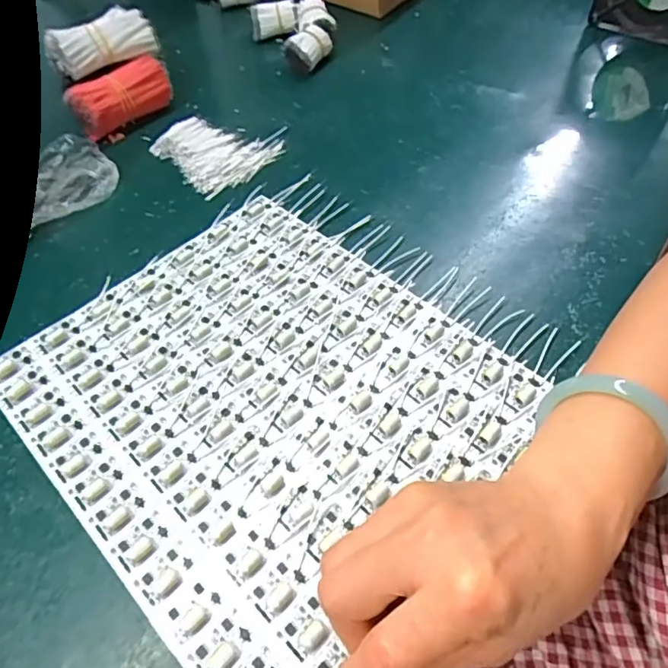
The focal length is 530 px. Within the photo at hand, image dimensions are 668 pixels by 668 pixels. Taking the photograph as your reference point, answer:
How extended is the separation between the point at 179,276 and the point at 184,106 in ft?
0.802

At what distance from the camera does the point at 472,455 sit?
29.9cm

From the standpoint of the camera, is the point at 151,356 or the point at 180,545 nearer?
the point at 180,545

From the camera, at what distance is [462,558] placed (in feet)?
0.615

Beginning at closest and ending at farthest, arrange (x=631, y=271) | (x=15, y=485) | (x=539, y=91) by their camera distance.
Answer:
(x=15, y=485) → (x=631, y=271) → (x=539, y=91)

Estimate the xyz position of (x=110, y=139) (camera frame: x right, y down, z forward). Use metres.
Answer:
(-0.214, -0.186, 0.510)

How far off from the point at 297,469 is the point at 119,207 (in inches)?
11.56

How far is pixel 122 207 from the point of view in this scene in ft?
1.496

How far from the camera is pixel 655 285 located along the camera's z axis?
0.309 meters

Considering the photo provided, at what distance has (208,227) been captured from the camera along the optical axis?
432 millimetres

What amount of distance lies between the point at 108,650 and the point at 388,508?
151mm

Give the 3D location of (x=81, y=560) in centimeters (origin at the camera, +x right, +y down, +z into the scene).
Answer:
(-13.0, 11.7, 27.4)

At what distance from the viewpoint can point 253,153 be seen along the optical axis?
0.487 meters

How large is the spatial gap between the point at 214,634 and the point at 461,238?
1.000 ft

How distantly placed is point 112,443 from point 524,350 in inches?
10.18

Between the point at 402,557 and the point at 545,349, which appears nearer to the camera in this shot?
the point at 402,557

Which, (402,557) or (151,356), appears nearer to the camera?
(402,557)

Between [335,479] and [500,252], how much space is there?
8.43 inches

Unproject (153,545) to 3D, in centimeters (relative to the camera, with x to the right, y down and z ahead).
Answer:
(-9.4, 10.9, 27.6)

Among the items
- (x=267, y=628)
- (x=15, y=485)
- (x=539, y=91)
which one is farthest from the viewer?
(x=539, y=91)

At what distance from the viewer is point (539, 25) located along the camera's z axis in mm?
633

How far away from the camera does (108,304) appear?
380 mm

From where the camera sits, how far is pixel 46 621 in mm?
259
